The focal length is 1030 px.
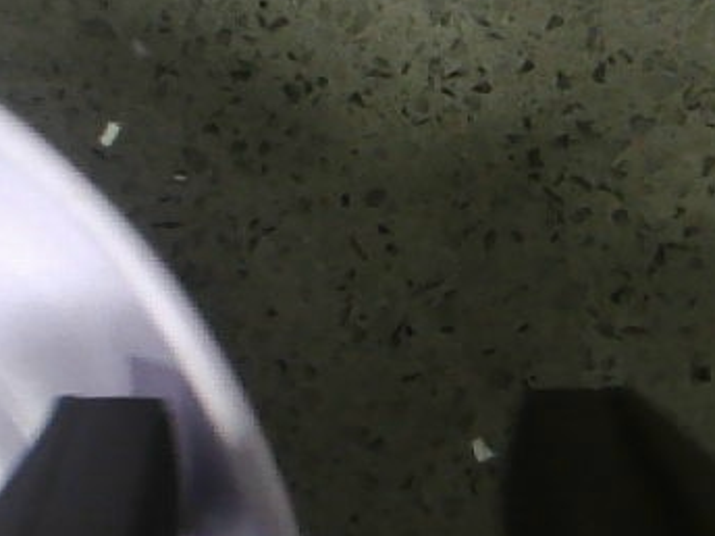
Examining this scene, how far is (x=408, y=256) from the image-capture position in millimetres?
137

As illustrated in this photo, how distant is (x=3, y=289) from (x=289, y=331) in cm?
3.7

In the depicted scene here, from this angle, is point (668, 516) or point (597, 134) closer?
point (668, 516)

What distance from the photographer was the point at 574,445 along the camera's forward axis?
100mm

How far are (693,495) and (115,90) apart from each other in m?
0.09

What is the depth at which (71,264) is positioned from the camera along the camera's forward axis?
0.395ft

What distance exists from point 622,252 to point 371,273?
0.109 ft

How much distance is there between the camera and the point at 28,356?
0.13 meters

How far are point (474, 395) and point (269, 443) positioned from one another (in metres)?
0.03

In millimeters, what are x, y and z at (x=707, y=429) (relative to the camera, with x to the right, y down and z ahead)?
(46, 21, 138)

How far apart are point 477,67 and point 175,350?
0.06 m

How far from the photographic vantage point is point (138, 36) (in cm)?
13.5

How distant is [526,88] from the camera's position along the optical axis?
0.441ft

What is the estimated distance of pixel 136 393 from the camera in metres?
0.13

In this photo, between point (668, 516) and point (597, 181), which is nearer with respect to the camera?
point (668, 516)

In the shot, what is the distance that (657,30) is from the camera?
13.3 cm

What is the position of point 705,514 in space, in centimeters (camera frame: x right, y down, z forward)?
(2.8, 2.0, 8.5)

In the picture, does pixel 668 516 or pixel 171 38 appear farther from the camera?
pixel 171 38

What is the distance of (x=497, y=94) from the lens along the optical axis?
13.5 cm

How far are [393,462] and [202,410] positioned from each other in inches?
1.94

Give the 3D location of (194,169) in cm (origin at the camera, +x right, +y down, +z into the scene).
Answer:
(-2.2, -1.3, 13.6)
